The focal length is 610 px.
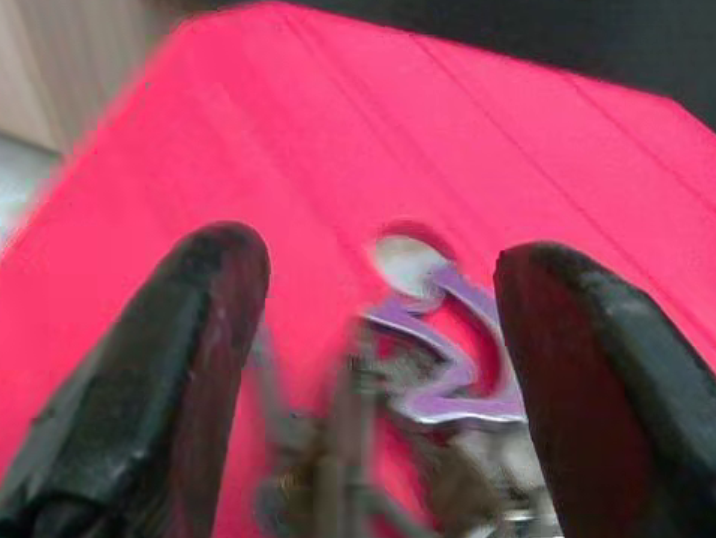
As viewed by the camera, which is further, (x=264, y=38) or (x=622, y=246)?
(x=264, y=38)

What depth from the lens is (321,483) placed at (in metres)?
0.149

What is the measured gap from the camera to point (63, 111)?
24.48 inches

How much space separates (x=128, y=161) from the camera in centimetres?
22.0

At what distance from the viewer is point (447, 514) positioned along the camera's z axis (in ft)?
0.492

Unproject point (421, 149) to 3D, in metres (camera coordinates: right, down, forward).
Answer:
(0.025, -0.049, 0.245)

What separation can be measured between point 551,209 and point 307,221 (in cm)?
9.5

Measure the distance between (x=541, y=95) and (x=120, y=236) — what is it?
19.2cm

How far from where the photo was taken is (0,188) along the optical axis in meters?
0.761

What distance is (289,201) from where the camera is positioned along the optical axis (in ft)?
0.717

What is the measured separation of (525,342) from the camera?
0.094 metres

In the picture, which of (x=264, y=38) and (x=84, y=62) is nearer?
(x=264, y=38)

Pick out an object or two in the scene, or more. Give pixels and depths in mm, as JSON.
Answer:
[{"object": "purple carabiner-shaped clip", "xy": [457, 372], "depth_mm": 174}]

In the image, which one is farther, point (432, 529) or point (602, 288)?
point (432, 529)

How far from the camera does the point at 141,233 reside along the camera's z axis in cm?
20.2

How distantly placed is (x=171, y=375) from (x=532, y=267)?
54mm

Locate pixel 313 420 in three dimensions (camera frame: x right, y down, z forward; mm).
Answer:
(-12, 40, 164)

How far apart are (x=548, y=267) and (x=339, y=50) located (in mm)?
220
